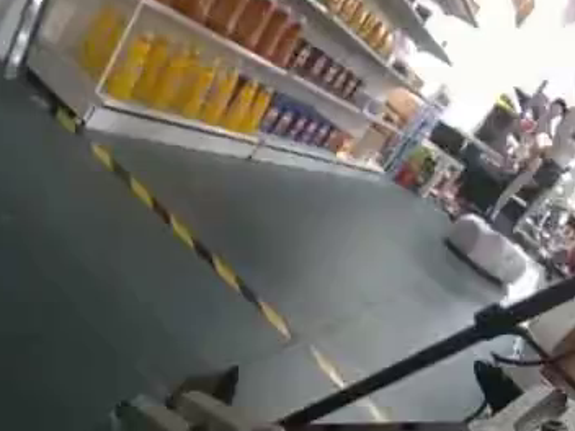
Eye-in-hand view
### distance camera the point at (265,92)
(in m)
approximately 2.359 metres

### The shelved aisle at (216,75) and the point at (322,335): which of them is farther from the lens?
the shelved aisle at (216,75)

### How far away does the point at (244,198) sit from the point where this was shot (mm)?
approximately 2075 millimetres

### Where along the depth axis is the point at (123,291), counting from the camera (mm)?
approximately 1091 millimetres

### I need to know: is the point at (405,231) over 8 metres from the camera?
no

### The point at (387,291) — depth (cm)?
approximately 211.3 centimetres

